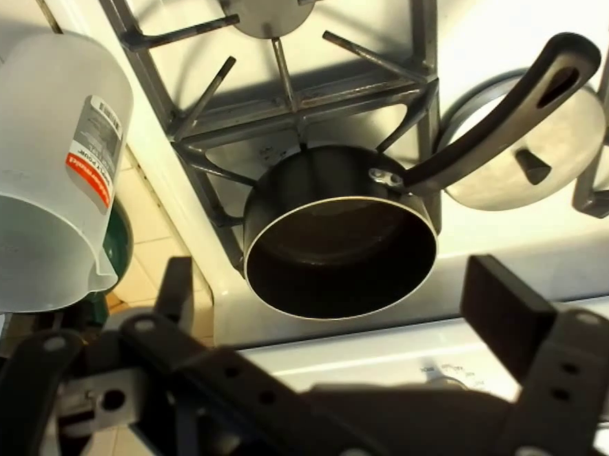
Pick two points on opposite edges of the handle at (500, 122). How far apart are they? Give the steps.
Physical size ~ 15.4 cm
Opposite edges: (422, 195), (589, 41)
Apparent size = sqrt((589 - 422)**2 + (195 - 41)**2) = 227 px
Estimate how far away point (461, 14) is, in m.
0.424
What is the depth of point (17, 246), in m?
0.376
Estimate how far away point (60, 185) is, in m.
0.314
